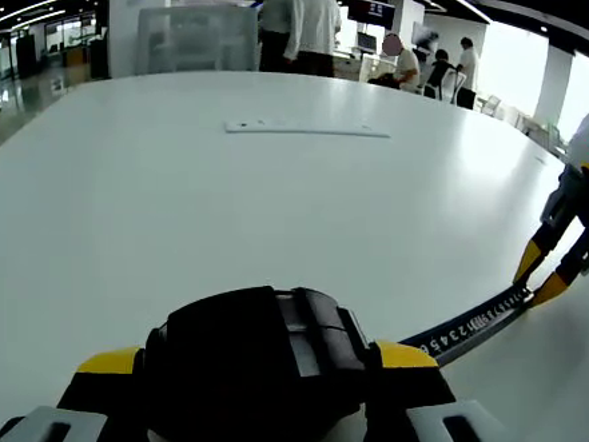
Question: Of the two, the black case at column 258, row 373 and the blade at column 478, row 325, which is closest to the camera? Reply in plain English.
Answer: Of the black case at column 258, row 373 and the blade at column 478, row 325, the camera is closer to the black case.

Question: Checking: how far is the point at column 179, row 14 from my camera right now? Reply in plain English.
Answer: The camera is separated from the point at column 179, row 14 by 78.2 cm.

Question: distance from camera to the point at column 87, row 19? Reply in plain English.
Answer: The point at column 87, row 19 has a depth from the camera of 335.8 cm.

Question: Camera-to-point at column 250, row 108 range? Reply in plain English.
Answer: The camera is separated from the point at column 250, row 108 by 50.3 cm.

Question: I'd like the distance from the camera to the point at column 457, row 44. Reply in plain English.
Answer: The distance from the camera to the point at column 457, row 44 is 457.1 cm.

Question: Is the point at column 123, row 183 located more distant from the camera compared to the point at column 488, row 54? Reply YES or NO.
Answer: NO

